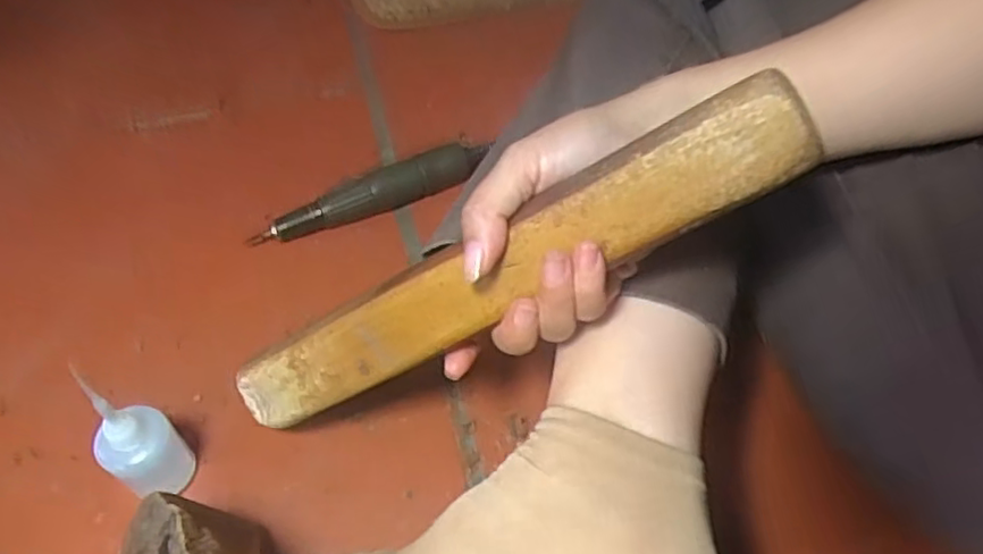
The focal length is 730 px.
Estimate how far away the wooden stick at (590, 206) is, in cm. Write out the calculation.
Edges: (238, 394), (807, 110)
True span ≈ 28.5 cm
Span in the image = √((807 - 238)² + (394 - 110)²) = 636 px
Distance = focal length × true span / span in the image = 730 × 28.5 / 636 = 32.7 cm
